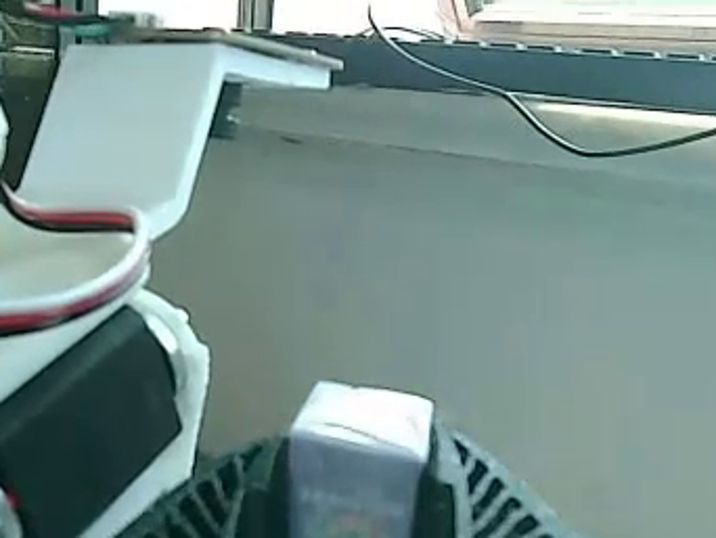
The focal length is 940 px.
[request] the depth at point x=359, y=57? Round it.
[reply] Around 50 cm.
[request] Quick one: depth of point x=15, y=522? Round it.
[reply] Around 12 cm.
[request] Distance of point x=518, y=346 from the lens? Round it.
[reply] Around 50 cm.
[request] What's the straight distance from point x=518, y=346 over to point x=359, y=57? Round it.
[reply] Around 18 cm.
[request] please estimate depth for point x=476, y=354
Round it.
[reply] Around 52 cm.
